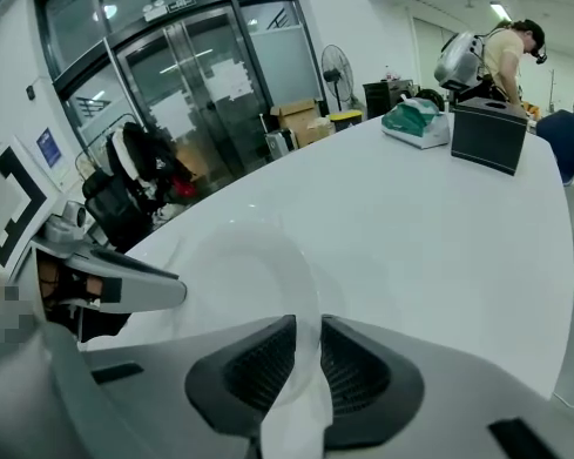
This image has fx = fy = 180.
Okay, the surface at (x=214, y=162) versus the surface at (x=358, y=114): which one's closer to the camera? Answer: The surface at (x=358, y=114)
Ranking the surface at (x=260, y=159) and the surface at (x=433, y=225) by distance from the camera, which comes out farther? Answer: The surface at (x=260, y=159)
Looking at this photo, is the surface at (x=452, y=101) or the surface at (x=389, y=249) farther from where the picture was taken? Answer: The surface at (x=452, y=101)
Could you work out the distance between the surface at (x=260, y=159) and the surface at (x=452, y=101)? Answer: About 456 centimeters
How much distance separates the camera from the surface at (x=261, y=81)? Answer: About 213 centimeters
